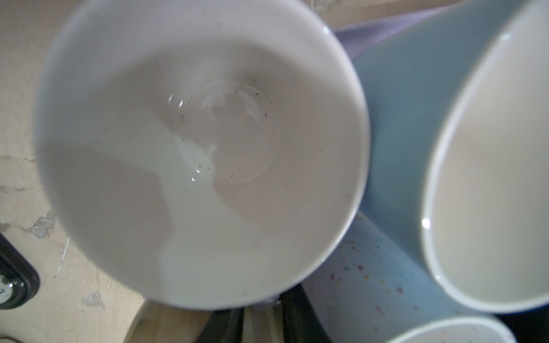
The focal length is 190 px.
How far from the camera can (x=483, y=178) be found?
81 millimetres

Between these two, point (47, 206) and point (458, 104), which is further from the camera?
point (47, 206)

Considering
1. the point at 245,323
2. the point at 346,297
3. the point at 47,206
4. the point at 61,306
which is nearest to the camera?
the point at 245,323

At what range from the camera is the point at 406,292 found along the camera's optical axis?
0.08 m

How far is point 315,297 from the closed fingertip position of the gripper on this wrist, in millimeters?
30

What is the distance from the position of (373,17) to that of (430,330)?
160 millimetres

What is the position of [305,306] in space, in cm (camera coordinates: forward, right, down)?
(6.7, 1.4, 4.6)

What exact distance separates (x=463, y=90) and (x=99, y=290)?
9.44 inches

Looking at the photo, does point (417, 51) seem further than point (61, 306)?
No

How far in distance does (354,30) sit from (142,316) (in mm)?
201

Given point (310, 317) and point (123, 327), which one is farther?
point (123, 327)

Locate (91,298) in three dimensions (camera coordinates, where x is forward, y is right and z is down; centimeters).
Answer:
(16.0, -14.3, 10.4)

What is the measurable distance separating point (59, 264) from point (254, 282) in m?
0.18

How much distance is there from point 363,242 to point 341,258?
15 mm

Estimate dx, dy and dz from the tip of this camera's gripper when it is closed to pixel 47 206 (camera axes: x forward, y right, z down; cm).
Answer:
(4.2, -15.2, -2.3)

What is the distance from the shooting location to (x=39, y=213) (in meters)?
0.14

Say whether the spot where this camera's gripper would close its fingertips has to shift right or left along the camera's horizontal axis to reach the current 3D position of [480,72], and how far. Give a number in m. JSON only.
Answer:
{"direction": "right", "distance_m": 0.040}

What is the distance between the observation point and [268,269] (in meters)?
0.07

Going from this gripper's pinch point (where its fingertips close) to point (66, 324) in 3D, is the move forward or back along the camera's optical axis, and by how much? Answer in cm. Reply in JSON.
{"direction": "forward", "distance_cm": 7.0}

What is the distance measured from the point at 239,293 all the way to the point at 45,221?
16.7 centimetres

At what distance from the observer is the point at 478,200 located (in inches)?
3.09

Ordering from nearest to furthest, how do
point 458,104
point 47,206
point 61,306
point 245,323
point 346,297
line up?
point 458,104 → point 245,323 → point 346,297 → point 47,206 → point 61,306

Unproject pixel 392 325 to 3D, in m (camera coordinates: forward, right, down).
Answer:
(0.071, 0.048, 0.056)

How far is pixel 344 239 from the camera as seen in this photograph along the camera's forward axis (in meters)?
0.11

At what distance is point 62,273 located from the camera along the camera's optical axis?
151 millimetres

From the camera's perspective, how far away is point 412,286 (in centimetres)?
8.0

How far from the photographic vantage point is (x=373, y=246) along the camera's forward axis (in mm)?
102
